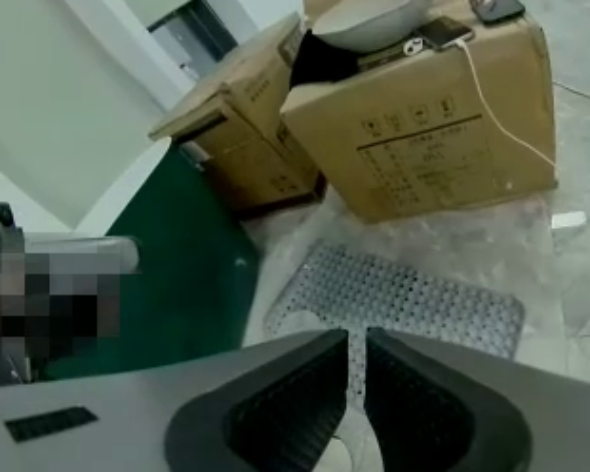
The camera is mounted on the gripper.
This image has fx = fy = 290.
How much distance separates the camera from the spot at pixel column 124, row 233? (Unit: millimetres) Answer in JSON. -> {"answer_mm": 642}
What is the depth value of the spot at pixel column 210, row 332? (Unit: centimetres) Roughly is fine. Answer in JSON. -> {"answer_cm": 87}
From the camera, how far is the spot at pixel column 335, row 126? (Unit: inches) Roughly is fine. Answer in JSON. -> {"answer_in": 23}
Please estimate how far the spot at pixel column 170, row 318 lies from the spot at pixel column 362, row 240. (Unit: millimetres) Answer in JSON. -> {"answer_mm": 579}
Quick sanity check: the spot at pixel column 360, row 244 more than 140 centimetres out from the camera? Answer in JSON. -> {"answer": false}
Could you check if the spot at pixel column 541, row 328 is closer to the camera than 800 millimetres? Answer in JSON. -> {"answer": true}
